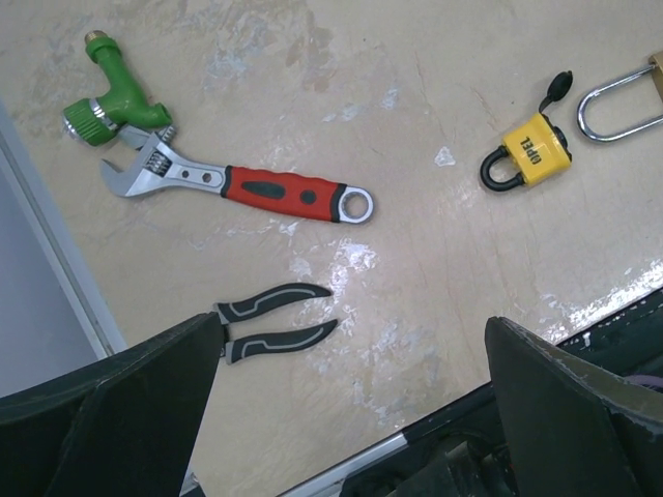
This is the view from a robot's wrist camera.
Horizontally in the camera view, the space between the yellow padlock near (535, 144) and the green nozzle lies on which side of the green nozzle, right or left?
right
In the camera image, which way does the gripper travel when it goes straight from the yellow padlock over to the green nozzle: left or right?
left
